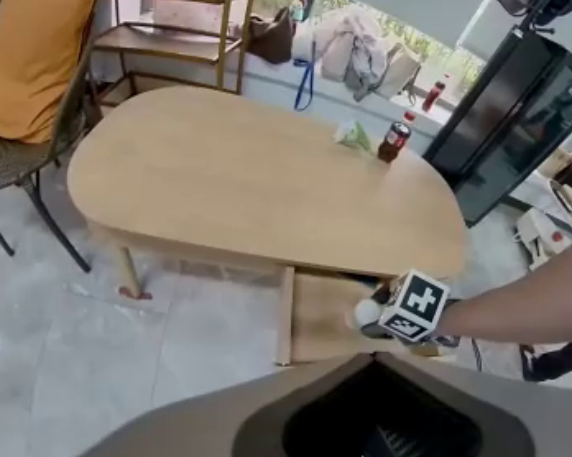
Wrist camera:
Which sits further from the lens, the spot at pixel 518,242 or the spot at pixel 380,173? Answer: the spot at pixel 518,242
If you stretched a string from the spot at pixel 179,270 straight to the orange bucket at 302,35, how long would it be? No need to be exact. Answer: There isn't an orange bucket in this view.
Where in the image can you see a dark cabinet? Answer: 512,115
